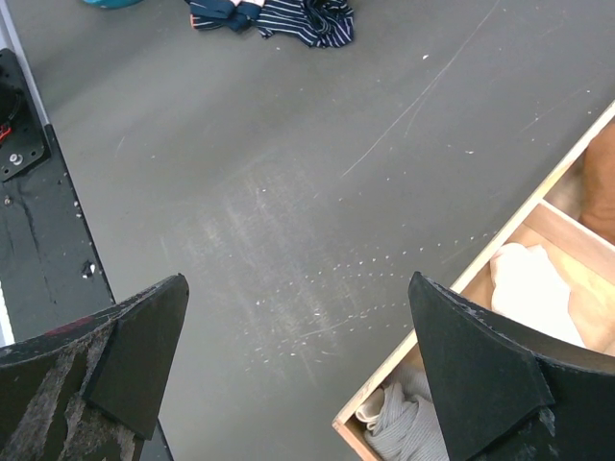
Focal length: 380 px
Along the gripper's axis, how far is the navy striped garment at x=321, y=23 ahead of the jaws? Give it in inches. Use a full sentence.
The along-axis distance from the fingertips to the navy striped garment at x=321, y=23 works out to 13.3 inches.
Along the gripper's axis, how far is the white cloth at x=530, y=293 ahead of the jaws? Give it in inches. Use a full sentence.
The along-axis distance from the fingertips to the white cloth at x=530, y=293 works out to 2.4 inches.
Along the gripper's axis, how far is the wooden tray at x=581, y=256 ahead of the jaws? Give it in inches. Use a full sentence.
The along-axis distance from the fingertips to the wooden tray at x=581, y=256 works out to 3.6 inches.
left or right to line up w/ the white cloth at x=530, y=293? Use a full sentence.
From the hand's current position, the white cloth at x=530, y=293 is to the right.
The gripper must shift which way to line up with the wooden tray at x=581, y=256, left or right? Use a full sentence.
In this image, the wooden tray at x=581, y=256 sits on the gripper's right.
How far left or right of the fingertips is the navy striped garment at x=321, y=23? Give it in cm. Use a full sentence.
Centering the tool tip on the navy striped garment at x=321, y=23 calls for a sideways translation of 1.9 centimeters right.
